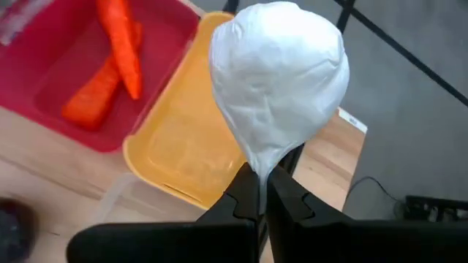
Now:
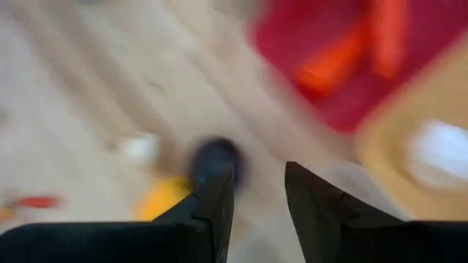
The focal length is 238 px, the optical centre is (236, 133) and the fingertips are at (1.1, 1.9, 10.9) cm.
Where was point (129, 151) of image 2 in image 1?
out of view
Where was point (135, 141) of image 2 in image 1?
out of view
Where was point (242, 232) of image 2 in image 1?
out of view
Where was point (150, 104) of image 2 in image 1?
out of view
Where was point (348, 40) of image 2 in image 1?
[105, 73]
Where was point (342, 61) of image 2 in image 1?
[105, 91]
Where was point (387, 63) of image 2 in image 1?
[131, 86]
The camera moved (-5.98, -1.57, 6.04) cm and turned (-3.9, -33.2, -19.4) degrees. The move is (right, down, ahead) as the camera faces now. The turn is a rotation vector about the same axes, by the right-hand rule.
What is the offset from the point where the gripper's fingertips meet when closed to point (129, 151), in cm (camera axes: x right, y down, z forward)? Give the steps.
In image 1: out of view, so can't triangulate
Estimated depth ≈ 26.2 cm
Right of the camera = (x - centre x) * depth / focal length = (129 - 236) * 26.2 / 238 = -11.8 cm
Down from the camera = (y - centre y) * depth / focal length = (151 - 133) * 26.2 / 238 = 2.0 cm
From the fingertips = (right, down, depth) - fingertips = (-11.8, 2.0, 26.2) - (1.1, 1.9, 10.9) = (-12.9, 0.1, 15.3) cm
Between the fingers? no
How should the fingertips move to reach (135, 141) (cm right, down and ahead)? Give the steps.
In image 1: out of view, so can't triangulate
Estimated depth ≈ 26.0 cm
Right of the camera = (x - centre x) * depth / focal length = (135 - 236) * 26.0 / 238 = -11.0 cm
Down from the camera = (y - centre y) * depth / focal length = (141 - 133) * 26.0 / 238 = 0.9 cm
From the fingertips = (right, down, depth) - fingertips = (-11.0, 0.9, 26.0) - (1.1, 1.9, 10.9) = (-12.1, -1.0, 15.1) cm
Between the fingers? no
